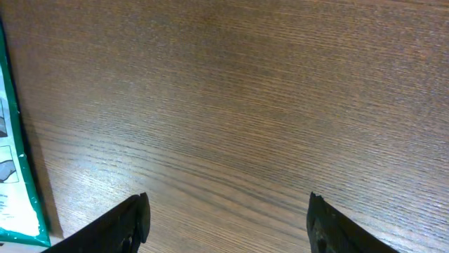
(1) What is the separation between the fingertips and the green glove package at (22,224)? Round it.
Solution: About 28 centimetres straight-line.
